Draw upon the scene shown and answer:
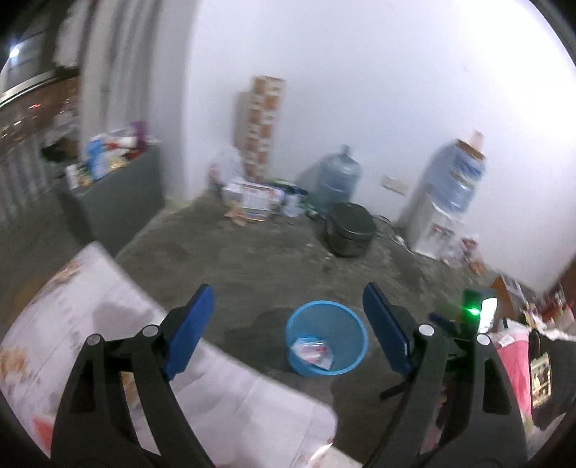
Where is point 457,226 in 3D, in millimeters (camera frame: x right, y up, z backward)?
(1081, 18, -1135)

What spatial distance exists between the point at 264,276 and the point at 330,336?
403mm

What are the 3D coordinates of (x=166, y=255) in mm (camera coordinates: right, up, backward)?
(-596, -126, -951)

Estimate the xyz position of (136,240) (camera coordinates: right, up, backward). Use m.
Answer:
(-0.811, -0.058, -0.976)

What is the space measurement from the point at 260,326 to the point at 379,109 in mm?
1333

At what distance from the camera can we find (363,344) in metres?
0.575

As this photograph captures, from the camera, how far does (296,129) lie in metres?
1.363

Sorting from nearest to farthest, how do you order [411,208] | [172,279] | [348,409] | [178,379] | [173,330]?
[173,330] < [178,379] < [348,409] < [172,279] < [411,208]

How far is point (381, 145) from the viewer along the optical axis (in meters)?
1.265

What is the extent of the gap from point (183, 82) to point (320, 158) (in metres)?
0.992

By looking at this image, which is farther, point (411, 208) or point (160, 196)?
point (411, 208)

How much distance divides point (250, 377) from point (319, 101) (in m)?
1.408

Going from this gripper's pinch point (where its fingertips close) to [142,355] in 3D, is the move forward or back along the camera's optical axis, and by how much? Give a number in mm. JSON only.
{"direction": "back", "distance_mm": 70}

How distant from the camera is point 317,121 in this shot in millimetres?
1293

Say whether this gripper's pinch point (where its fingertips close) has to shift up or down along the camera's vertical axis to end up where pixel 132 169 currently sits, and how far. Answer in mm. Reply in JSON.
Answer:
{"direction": "up", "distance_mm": 322}

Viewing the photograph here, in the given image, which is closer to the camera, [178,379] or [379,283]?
[178,379]

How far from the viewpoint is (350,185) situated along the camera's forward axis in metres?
1.310

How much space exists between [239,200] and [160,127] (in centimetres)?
66.6

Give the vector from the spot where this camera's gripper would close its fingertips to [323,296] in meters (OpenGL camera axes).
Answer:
(0.152, -0.263, -0.822)

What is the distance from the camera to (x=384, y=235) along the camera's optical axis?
1.402 meters

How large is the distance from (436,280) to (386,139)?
94.5 centimetres

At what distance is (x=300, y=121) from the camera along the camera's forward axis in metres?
1.324

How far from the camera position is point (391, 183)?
138.6 cm

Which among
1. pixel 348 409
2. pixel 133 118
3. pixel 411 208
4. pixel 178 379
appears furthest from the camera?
pixel 411 208

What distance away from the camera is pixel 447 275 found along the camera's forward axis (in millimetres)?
1196

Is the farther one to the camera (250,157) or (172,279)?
(250,157)

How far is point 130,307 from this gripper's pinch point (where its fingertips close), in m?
0.322
